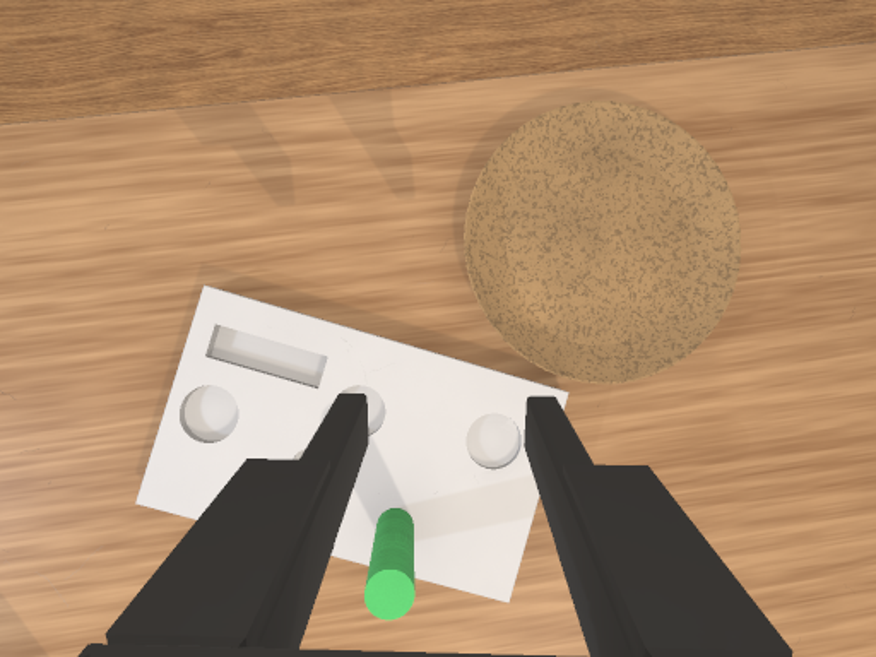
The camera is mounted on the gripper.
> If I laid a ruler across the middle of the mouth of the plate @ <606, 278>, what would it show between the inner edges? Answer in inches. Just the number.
7
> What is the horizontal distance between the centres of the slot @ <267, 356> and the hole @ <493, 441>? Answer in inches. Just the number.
5
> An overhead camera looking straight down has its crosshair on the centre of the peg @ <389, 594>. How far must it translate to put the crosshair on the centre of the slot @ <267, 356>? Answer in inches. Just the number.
5
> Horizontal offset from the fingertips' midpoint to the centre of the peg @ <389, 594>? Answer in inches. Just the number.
3
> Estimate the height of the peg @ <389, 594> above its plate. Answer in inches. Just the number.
3
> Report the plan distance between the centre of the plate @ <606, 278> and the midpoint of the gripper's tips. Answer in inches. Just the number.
5
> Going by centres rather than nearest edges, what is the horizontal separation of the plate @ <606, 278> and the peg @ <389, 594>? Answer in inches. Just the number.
8
